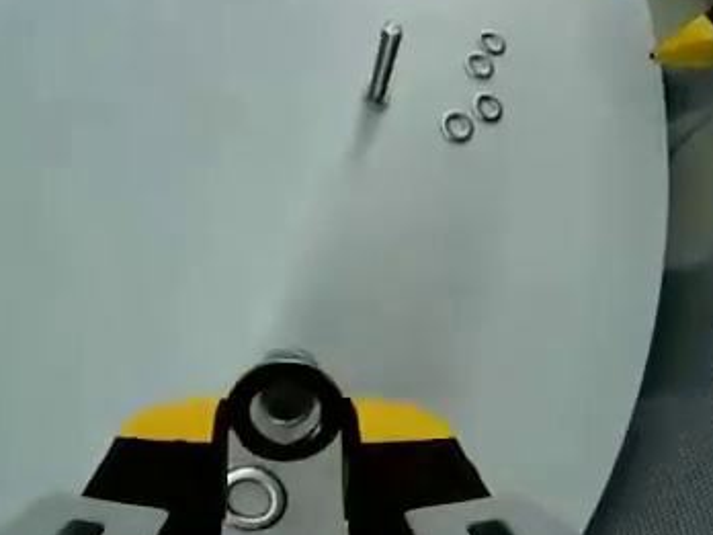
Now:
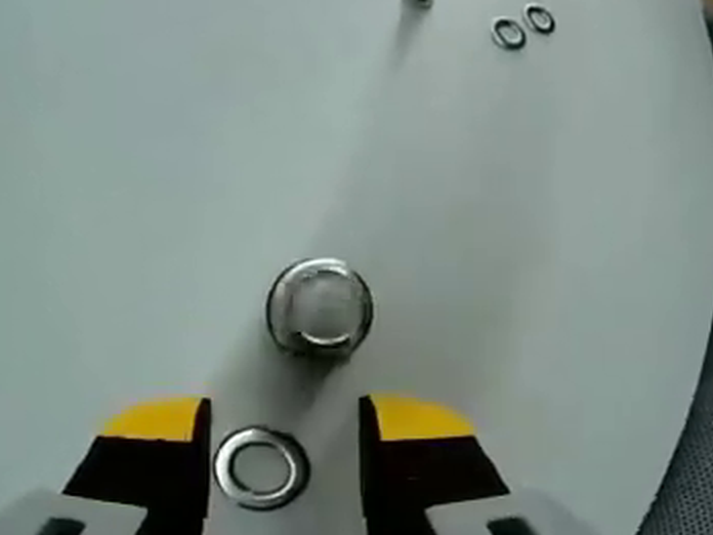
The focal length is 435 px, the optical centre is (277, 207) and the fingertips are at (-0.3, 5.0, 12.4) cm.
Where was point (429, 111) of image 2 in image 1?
[383, 206]
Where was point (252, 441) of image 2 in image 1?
[241, 478]
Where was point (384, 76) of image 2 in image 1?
[344, 172]
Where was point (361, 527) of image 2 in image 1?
[343, 530]
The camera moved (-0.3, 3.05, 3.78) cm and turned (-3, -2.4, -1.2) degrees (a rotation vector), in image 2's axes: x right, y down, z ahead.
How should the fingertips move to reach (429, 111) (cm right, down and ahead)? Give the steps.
Same point in image 1: (383, 206)
Lens distortion: too large to triangulate
Depth by eye ≈ 17.5 cm
Right of the camera ≈ 6.5 cm
Down from the camera ≈ -4.1 cm
From the fingertips = (right, down, depth) - fingertips = (6.5, -4.1, 17.5) - (-0.3, 5.0, 12.4) = (6.8, -9.1, 5.1) cm
Between the fingers? no
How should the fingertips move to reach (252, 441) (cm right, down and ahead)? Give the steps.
Same point in image 1: (241, 478)
Lens distortion: too large to triangulate
Depth by eye ≈ 14.7 cm
Right of the camera ≈ -0.9 cm
Down from the camera ≈ 8.8 cm
From the fingertips = (right, down, depth) - fingertips = (-0.9, 8.8, 14.7) - (-0.3, 5.0, 12.4) = (-0.6, 3.8, 2.3) cm
Between the fingers? no
